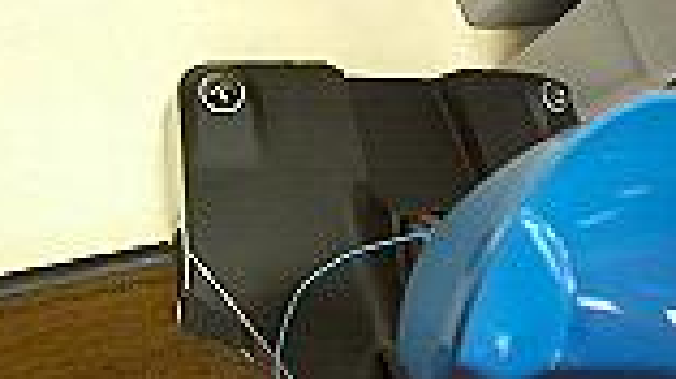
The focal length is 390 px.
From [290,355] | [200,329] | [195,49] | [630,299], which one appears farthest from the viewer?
[195,49]

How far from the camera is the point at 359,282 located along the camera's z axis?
42.9cm

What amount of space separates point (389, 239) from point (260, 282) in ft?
0.482

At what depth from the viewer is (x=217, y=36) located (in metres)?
0.792

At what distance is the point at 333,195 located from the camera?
464 mm

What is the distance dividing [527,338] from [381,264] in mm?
257

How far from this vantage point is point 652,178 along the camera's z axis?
0.515ft

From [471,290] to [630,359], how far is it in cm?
9.6

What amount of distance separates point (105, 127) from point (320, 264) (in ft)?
1.687

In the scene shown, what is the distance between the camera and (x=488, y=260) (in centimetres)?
13.7

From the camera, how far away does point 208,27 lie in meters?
0.792

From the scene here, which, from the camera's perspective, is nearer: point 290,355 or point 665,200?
point 665,200

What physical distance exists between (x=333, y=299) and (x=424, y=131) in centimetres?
30.7

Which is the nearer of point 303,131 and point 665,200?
point 665,200

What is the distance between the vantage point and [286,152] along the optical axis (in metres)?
0.472

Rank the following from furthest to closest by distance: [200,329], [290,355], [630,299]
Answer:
[200,329]
[290,355]
[630,299]

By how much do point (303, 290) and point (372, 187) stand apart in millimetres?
152

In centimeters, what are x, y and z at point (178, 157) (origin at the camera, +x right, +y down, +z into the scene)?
(-18.2, -3.7, 44.4)

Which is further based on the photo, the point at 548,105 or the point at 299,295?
the point at 548,105

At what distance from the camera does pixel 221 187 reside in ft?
1.429

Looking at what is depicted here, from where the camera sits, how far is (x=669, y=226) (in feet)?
0.562

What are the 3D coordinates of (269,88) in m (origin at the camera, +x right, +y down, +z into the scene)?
(-0.088, -0.129, 0.497)

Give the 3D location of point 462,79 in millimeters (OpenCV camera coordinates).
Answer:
(196, -173, 620)
